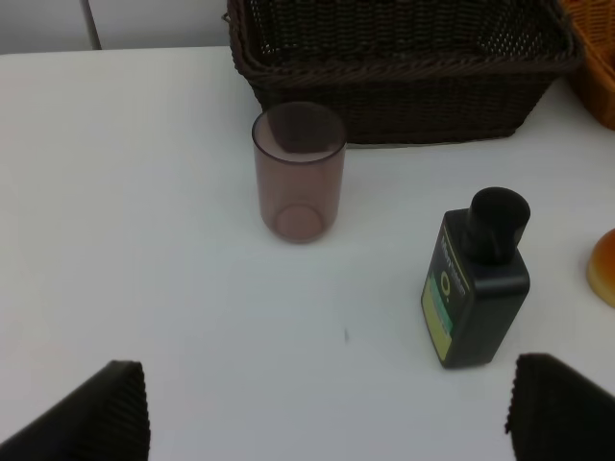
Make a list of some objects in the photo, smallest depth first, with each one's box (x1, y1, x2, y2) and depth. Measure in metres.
- black bottle: [422, 187, 530, 368]; 0.331 m
- translucent brown cup: [253, 102, 346, 243]; 0.440 m
- dark brown wicker basket: [228, 0, 582, 144]; 0.463 m

